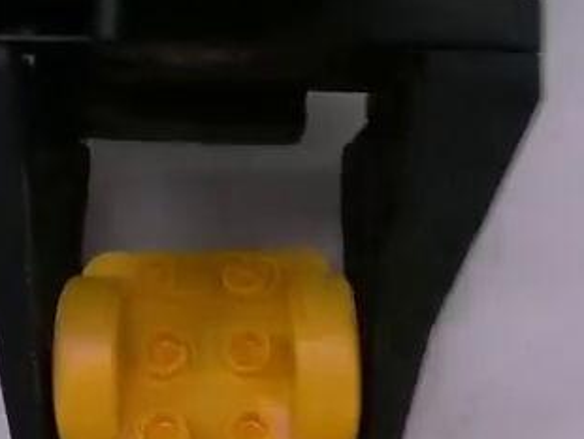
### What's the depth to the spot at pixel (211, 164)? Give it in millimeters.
188 millimeters

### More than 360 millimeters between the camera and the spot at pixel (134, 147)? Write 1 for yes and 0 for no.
0

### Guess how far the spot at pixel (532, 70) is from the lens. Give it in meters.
0.117 meters

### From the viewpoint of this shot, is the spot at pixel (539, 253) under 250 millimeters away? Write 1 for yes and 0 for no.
1

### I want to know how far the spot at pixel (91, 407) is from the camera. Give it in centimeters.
12.2 centimeters

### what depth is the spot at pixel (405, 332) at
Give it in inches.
5.0 inches

